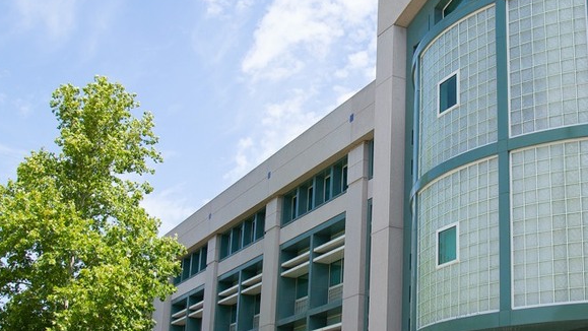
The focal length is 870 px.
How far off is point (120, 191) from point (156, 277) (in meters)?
3.79

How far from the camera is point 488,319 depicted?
20758mm

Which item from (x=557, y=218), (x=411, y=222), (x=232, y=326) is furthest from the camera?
(x=232, y=326)

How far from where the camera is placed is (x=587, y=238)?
19727mm

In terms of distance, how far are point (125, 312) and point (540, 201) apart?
56.8 feet

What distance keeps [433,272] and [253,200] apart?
76.1ft

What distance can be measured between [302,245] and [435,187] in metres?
17.7

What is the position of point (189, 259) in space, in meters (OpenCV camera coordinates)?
(-6.55, 6.04, 56.73)

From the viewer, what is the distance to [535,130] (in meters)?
21.5

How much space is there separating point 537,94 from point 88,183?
2061 centimetres

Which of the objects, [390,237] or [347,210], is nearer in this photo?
[390,237]

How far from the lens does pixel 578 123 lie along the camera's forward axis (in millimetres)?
20798

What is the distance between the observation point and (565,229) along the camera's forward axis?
20.1m

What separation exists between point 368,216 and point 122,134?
1066 centimetres

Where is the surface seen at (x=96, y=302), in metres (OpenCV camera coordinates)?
(-6.84, 4.85, 31.64)

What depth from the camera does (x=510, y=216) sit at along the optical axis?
2125cm

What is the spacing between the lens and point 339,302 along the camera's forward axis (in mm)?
36793

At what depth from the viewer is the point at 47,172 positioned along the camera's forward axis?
36.4 meters

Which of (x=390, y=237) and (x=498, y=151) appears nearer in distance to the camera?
(x=498, y=151)

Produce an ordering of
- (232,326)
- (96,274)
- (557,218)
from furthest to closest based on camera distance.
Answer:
(232,326) → (96,274) → (557,218)

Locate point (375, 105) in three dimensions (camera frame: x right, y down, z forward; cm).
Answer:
(311, -229, 3317)

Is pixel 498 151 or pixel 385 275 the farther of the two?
pixel 385 275

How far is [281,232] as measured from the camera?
43044mm
